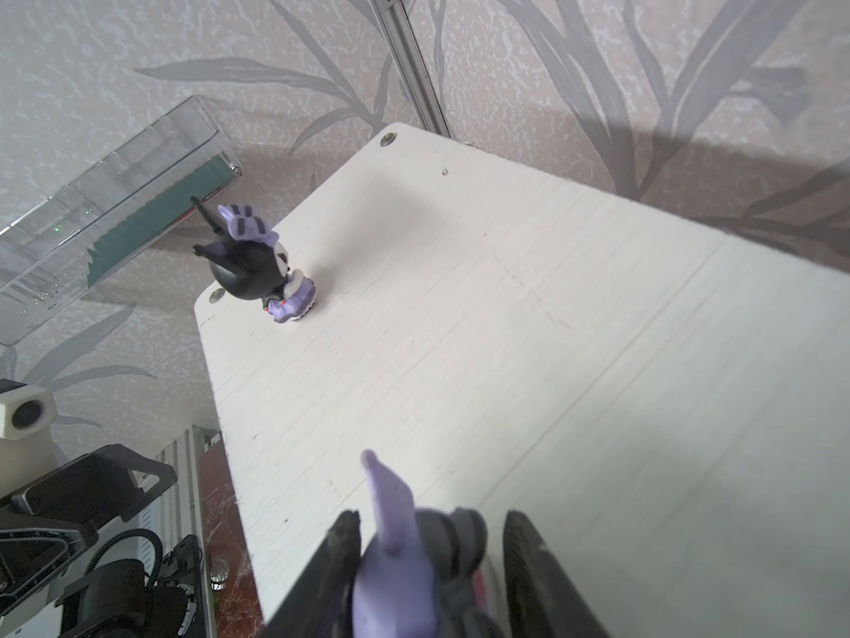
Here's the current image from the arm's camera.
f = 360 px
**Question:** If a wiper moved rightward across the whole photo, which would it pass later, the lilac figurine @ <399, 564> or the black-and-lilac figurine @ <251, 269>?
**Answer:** The lilac figurine.

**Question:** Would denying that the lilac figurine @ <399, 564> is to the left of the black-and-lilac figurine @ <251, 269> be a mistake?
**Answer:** No.

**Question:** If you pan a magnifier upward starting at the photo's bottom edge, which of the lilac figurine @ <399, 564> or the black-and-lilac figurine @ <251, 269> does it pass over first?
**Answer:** The lilac figurine.

